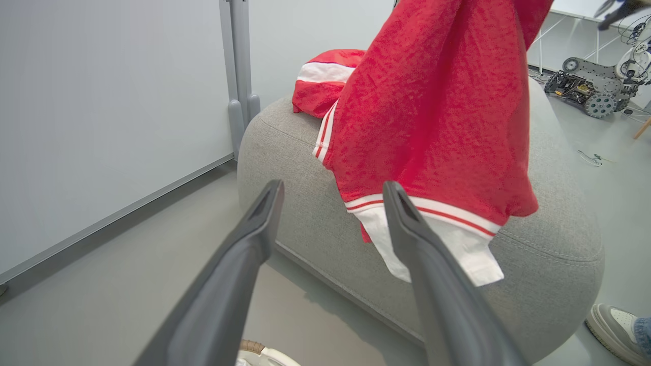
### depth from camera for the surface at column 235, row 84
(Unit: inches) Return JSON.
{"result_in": 25.1}

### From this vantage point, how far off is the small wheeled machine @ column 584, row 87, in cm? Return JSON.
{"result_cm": 184.1}

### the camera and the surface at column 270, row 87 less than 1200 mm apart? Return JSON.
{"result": true}

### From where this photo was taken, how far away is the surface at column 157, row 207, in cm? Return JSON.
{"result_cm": 62.0}

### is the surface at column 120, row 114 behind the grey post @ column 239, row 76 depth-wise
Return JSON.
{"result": false}

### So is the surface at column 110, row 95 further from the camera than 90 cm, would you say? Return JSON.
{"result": false}

